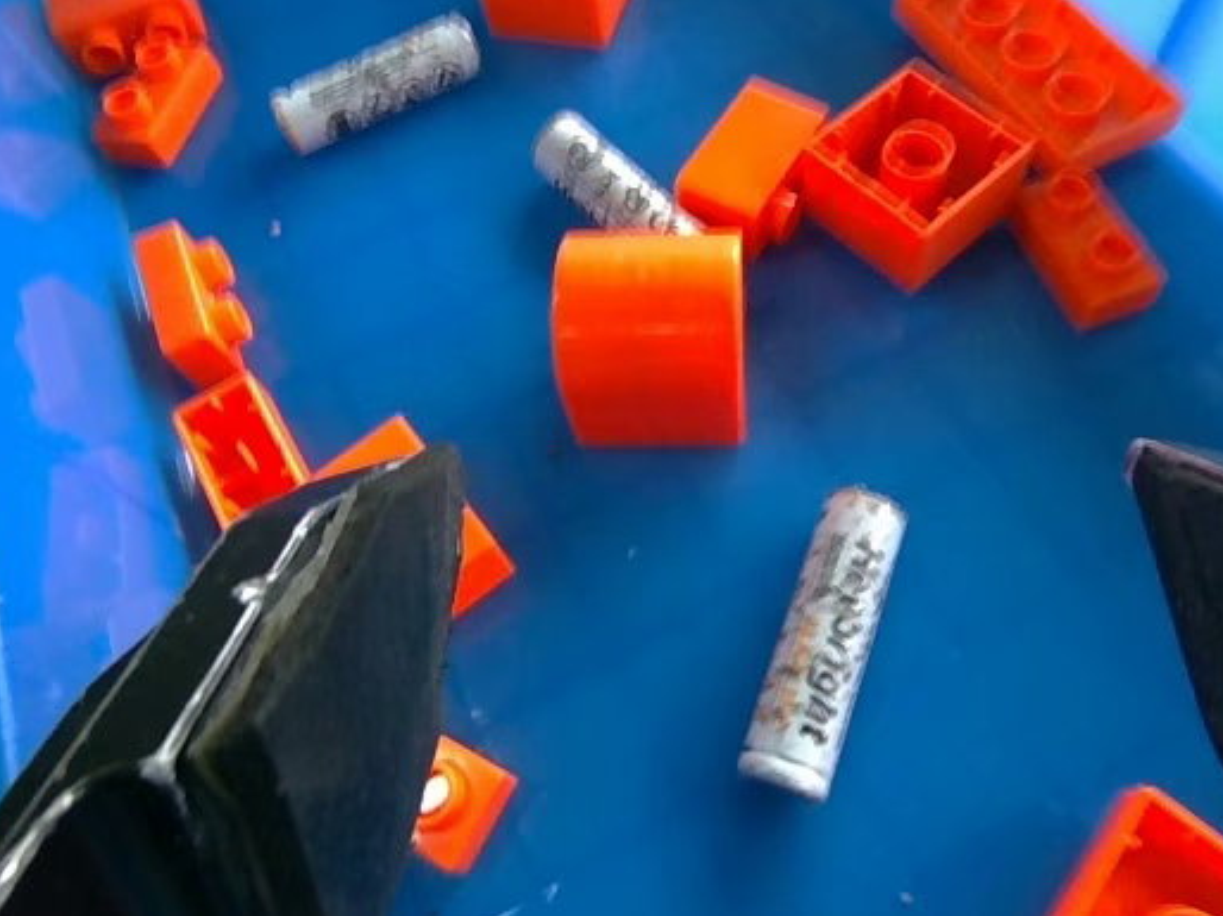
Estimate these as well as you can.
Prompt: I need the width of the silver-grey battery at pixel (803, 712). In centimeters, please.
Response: 1.3

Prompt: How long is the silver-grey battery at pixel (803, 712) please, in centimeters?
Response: 4.7

